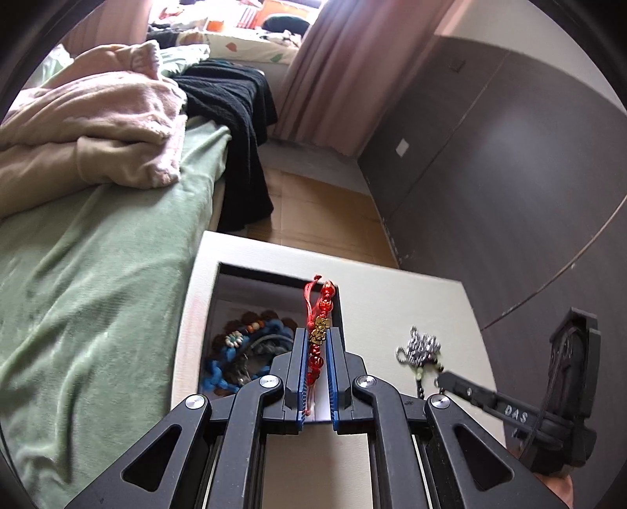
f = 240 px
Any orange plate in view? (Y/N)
N

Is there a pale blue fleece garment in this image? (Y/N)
N

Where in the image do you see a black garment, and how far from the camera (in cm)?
x=239, y=129, 48.4 centimeters

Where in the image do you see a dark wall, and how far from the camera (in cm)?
x=510, y=176, 55.5 centimeters

